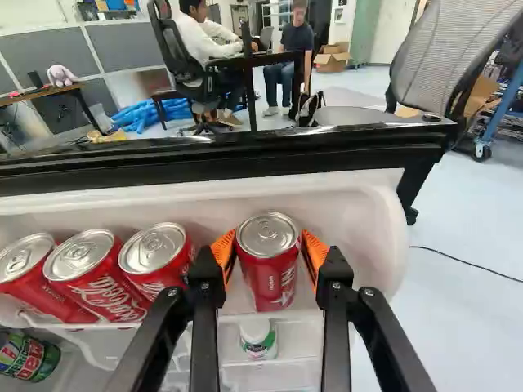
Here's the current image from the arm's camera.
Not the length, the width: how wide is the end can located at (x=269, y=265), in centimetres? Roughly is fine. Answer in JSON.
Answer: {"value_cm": 5}
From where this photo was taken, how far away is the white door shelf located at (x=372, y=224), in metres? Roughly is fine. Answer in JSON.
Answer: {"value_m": 0.18}
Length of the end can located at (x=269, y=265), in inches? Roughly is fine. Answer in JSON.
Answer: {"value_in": 4}
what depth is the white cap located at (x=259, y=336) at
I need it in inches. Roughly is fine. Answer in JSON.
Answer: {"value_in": 10}
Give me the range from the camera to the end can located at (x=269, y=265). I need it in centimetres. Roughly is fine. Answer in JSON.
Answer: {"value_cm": 16}
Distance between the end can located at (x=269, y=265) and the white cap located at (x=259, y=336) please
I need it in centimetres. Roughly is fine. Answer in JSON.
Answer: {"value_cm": 16}
